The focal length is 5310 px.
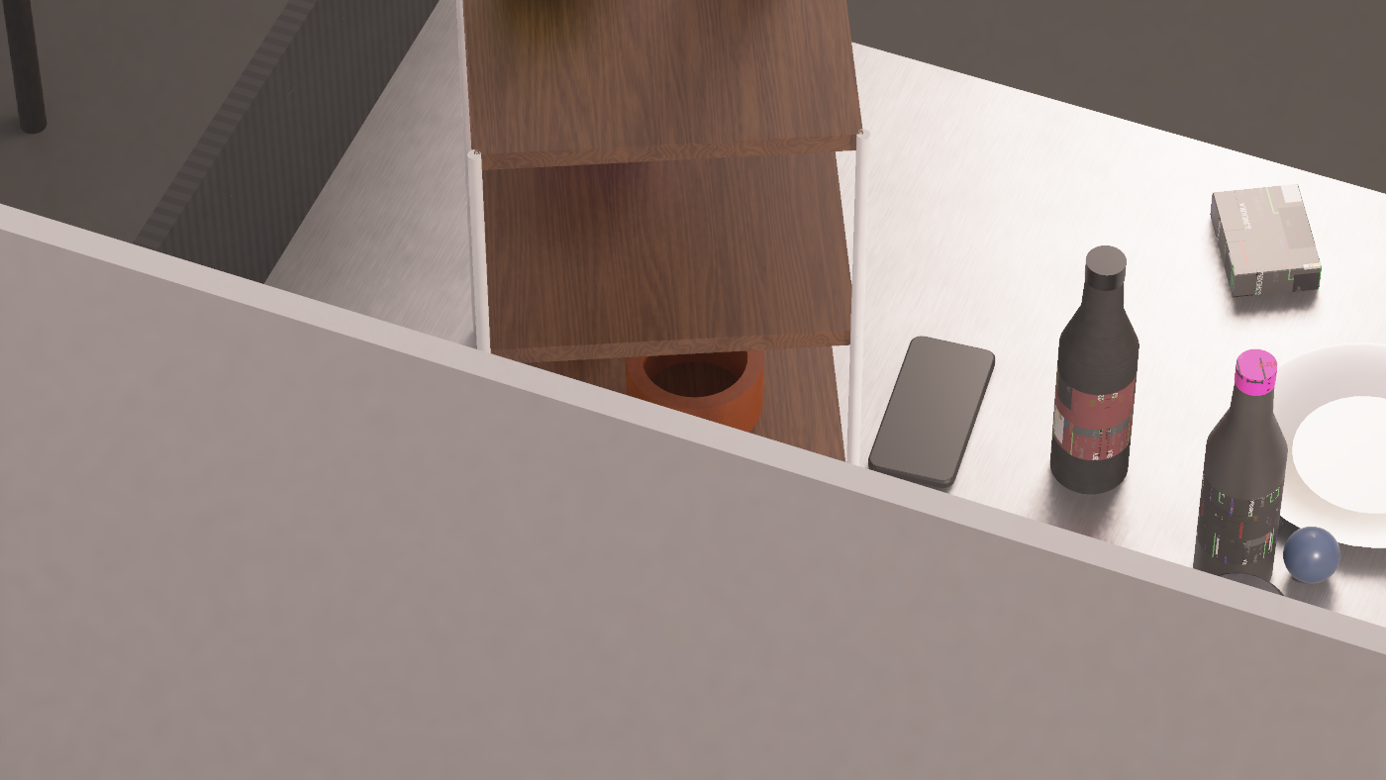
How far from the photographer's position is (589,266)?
3.65 metres

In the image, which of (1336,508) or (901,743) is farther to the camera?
(1336,508)

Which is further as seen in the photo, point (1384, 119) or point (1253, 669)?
point (1384, 119)

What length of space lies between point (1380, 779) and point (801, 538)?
1.281ft

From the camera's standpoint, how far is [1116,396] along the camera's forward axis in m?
3.96

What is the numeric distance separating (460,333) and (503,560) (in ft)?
2.25

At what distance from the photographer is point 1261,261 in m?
4.16

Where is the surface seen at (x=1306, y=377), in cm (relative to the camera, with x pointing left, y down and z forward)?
(-47.3, -1.0, 409.7)

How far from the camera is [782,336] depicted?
3.61 m

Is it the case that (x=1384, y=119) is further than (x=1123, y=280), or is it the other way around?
(x=1384, y=119)

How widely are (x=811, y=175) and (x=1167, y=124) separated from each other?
73.03 inches

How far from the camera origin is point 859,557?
333.0 centimetres

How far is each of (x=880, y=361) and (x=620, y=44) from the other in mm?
668

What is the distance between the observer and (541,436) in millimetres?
3367

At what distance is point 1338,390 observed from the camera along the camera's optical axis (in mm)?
4096

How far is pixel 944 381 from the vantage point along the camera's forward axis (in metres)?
4.10

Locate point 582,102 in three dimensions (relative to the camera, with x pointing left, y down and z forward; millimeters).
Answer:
(72, -189, 3486)
